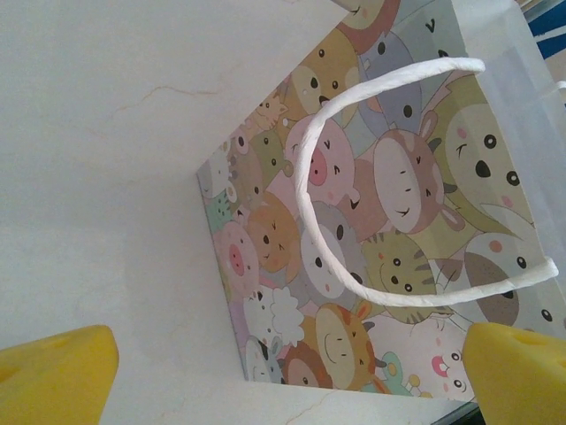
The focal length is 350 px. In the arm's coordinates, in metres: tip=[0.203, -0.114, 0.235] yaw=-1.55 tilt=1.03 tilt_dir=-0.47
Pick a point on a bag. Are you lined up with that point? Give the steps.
Bag: at (421, 210)
Where the gripper would land if it went straight down: (106, 355)
Gap right in the image ≈ 0.091 m
Gap up in the image ≈ 0.064 m
Image right, in the arm's axes = (cos(yaw), sin(yaw)) = (cos(-1.55), sin(-1.55)) = (0.021, -1.000)
Image up, in the arm's axes = (-sin(yaw), cos(yaw)) = (1.000, 0.021)
Move = gap right × image right + gap up × image up = 0.091 × (0.021, -1.000) + 0.064 × (1.000, 0.021) = (0.066, -0.090) m
Target = tip + move = (0.203, -0.114) + (0.066, -0.090) = (0.269, -0.204) m
Length of the move = √(0.066² + (-0.090)²) = 0.112 m
Lined up (within 0.02 m)? 0.112 ≥ 0.02, so no
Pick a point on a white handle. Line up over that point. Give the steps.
White handle: at (413, 73)
Where the gripper would land if it went straight down: (106, 355)
Gap right in the image ≈ 0.026 m
Gap up in the image ≈ 0.082 m
Image right, in the arm's axes = (cos(yaw), sin(yaw)) = (cos(-1.55), sin(-1.55)) = (0.021, -1.000)
Image up, in the arm's axes = (-sin(yaw), cos(yaw)) = (1.000, 0.021)
Move = gap right × image right + gap up × image up = 0.026 × (0.021, -1.000) + 0.082 × (1.000, 0.021) = (0.083, -0.024) m
Target = tip + move = (0.203, -0.114) + (0.083, -0.024) = (0.286, -0.138) m
Length of the move = √(0.083² + (-0.024)²) = 0.086 m
Already lined up (within 0.02 m)? 0.086 ≥ 0.02, so no
